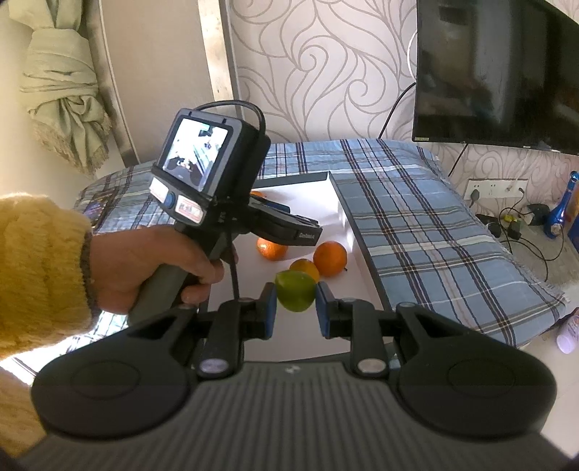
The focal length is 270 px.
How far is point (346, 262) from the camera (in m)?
0.323
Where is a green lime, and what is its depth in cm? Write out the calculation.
Location: (295, 295)
Endpoints: (291, 311), (297, 270)
Size in the image = √((297 − 291)² + (311 − 270)²) = 41 px
True size ≈ 2.3 cm
Depth = focal length × true size ÷ size in the image = 270 × 2.3 ÷ 41 = 15.1 cm
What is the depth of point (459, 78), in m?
0.532
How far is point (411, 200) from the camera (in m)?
0.427
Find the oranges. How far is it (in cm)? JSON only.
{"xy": [329, 259], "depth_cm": 29.3}
